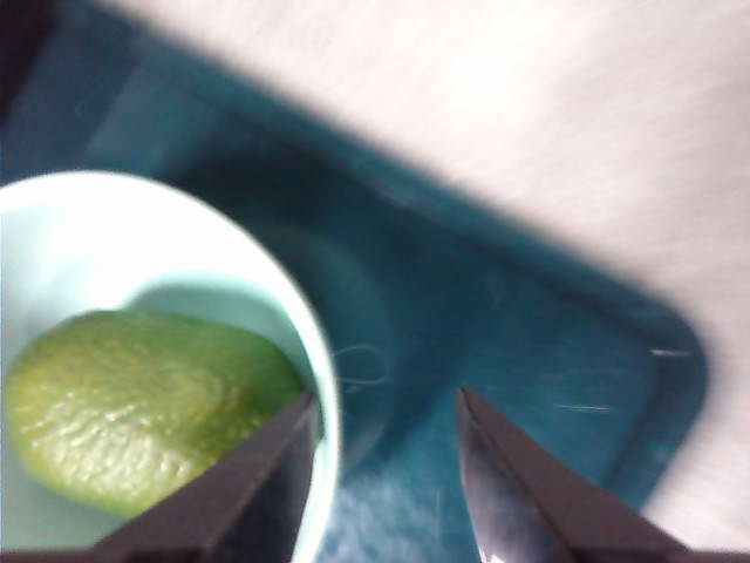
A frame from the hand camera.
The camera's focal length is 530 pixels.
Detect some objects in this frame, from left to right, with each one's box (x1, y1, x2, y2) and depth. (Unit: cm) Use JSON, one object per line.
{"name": "dark teal tray", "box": [0, 2, 707, 563], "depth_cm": 17.4}
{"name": "light green bowl", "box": [0, 171, 340, 562], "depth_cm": 15.1}

